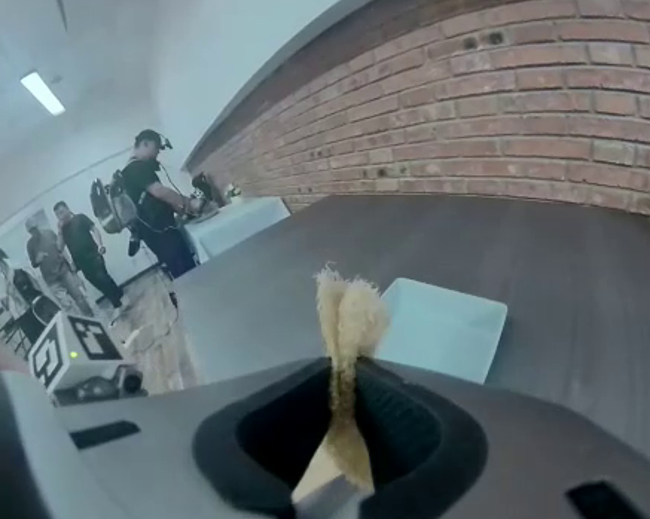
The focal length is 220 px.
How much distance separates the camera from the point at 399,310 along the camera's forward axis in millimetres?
322

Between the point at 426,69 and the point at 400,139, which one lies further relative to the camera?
the point at 400,139

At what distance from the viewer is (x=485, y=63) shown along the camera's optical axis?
14.53 inches

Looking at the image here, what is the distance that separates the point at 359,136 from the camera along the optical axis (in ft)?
2.618

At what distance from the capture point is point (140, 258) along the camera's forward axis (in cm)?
368.4

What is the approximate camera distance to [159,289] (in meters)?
2.953

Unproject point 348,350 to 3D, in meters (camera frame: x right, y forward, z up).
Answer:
(0.010, 0.099, -0.042)

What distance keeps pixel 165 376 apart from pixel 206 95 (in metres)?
2.088

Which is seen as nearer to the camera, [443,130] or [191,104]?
[443,130]

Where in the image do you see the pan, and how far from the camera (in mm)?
[442,318], 280 mm

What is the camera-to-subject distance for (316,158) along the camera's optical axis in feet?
3.434

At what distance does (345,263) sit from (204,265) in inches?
22.07

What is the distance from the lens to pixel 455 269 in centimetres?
35.4

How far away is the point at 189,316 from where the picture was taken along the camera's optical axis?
1.635ft

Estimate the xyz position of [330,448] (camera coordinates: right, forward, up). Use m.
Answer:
(0.001, 0.102, -0.102)

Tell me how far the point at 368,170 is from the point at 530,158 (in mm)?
578

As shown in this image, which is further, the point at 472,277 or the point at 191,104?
the point at 191,104

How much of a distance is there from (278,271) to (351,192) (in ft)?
1.977
